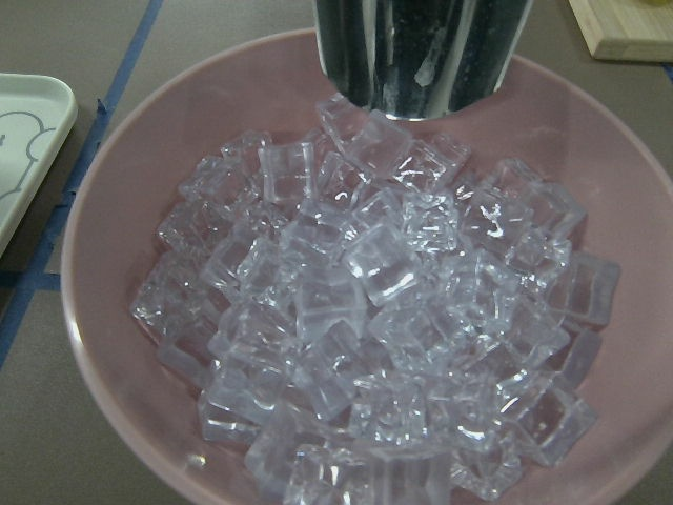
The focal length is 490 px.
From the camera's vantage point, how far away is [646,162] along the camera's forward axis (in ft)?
0.580

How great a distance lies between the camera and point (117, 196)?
0.174m

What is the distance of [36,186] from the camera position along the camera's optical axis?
10.91 inches

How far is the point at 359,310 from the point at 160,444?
0.276ft

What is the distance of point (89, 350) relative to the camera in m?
0.133

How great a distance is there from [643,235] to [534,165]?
0.056 meters

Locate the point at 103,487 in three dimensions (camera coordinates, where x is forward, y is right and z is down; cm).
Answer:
(19.9, -9.6, 9.5)

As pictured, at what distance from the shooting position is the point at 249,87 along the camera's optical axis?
21.5 centimetres

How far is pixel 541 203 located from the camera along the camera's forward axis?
207 millimetres

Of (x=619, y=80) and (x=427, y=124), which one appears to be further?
(x=619, y=80)

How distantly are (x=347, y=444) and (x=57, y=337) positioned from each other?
160 millimetres

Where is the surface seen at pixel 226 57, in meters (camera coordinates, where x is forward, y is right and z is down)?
(0.203, -0.046, -0.082)

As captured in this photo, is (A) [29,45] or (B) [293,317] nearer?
(B) [293,317]

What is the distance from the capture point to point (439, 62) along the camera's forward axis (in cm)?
15.8

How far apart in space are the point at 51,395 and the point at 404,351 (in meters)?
0.162

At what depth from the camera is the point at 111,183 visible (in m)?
0.172

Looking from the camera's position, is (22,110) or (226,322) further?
(22,110)

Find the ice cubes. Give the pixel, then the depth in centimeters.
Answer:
[378,348], 17.9 centimeters
